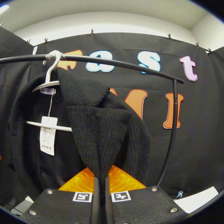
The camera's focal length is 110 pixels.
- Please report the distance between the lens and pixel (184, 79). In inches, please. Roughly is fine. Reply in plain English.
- The camera sees pixel (184, 79) at a depth of 33 inches.
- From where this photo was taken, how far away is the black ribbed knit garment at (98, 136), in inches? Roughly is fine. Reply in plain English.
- The camera depth at the black ribbed knit garment at (98, 136) is 5 inches.
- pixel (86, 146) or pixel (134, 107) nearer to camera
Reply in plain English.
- In the depth comparison of pixel (86, 146) and pixel (134, 107), the closer one is pixel (86, 146).
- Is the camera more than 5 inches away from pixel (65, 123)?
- yes
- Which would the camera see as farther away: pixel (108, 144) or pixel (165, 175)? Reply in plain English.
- Comparing pixel (108, 144) with pixel (165, 175), the object at greater depth is pixel (165, 175).
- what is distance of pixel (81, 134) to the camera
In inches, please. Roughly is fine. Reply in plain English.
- From where the picture was taken, pixel (81, 134) is about 5 inches away.
